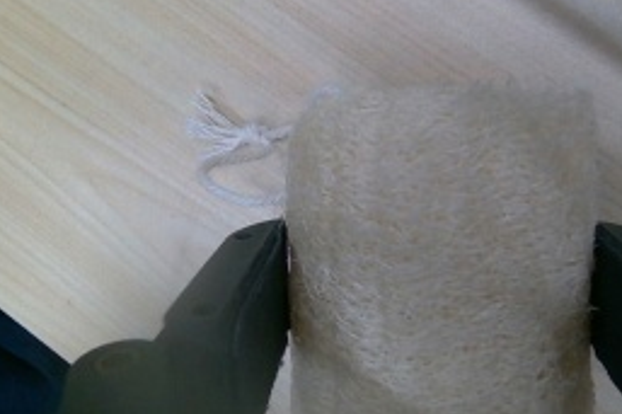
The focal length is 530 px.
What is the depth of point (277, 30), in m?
0.140
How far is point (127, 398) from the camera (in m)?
0.061
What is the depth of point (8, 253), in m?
0.188
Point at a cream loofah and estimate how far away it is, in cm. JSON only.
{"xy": [439, 299], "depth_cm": 7.9}
